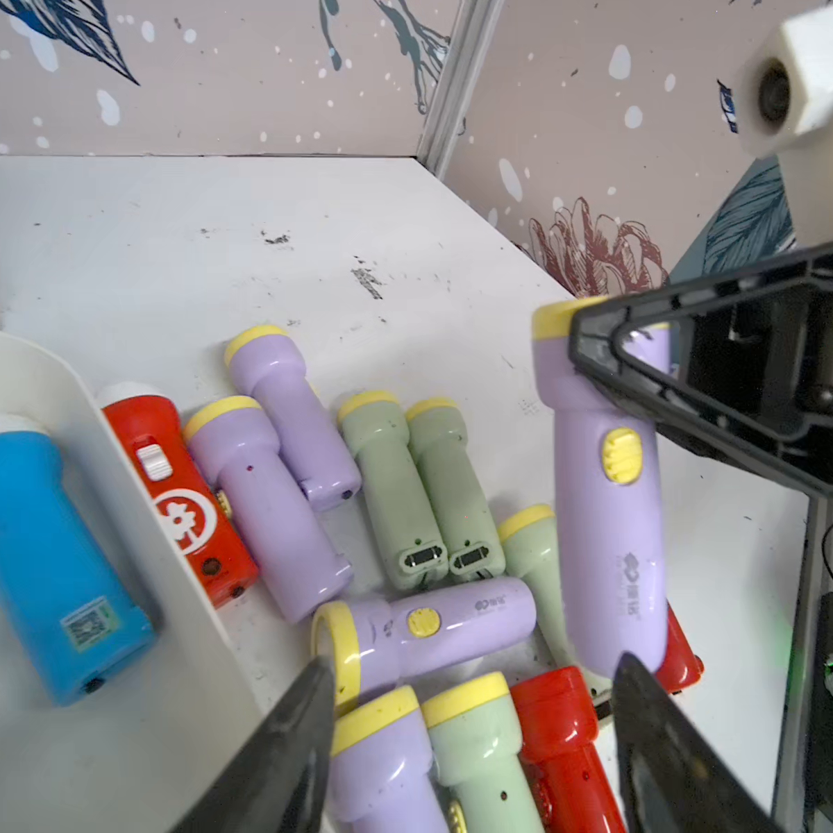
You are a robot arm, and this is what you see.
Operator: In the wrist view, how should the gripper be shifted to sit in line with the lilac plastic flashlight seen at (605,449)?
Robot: right 4.3 cm and up 1.0 cm
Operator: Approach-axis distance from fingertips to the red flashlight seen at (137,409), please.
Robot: around 15.1 cm
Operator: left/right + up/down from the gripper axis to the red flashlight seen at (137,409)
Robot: left 17.0 cm and down 2.1 cm
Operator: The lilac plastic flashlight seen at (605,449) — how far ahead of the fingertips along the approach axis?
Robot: around 6.4 cm
